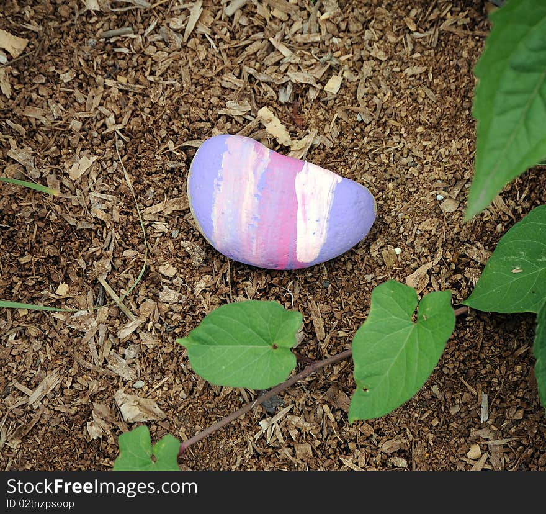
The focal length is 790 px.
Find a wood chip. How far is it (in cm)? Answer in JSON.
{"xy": [138, 408], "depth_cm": 41.0}
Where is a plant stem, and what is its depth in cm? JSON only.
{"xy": [277, 391], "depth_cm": 39.5}
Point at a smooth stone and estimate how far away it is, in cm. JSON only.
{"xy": [273, 205], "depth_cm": 37.7}
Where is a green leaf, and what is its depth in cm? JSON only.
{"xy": [397, 348], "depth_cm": 34.8}
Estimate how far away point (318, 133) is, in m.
0.421
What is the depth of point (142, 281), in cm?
41.9
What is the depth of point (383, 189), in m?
0.417
